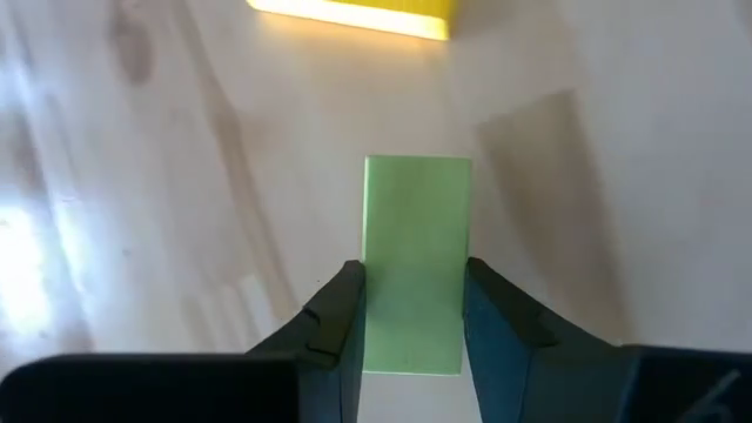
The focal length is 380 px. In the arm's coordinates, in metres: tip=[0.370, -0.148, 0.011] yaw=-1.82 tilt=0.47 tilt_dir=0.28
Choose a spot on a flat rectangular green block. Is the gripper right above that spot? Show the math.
Flat rectangular green block: pixel (418, 212)
Where the gripper would land: (414, 281)
Error right in the picture ≈ 0.002 m
Error up in the picture ≈ 0.019 m
Picture right, in the arm's axes = (cos(yaw), sin(yaw)) = (cos(-1.82), sin(-1.82)) = (-0.247, -0.969)
Picture up, in the arm's axes = (-sin(yaw), cos(yaw)) = (0.969, -0.247)
Move = error right × picture right + error up × picture up = 0.002 × (-0.247, -0.969) + 0.019 × (0.969, -0.247) = (0.018, -0.007) m
Target = tip + move = (0.370, -0.148) + (0.018, -0.007) = (0.388, -0.155) m
Distance to move = √(0.018² + (-0.007)²) = 0.019 m
Lined up (within 0.02 m)? 0.019 < 0.02, so yes
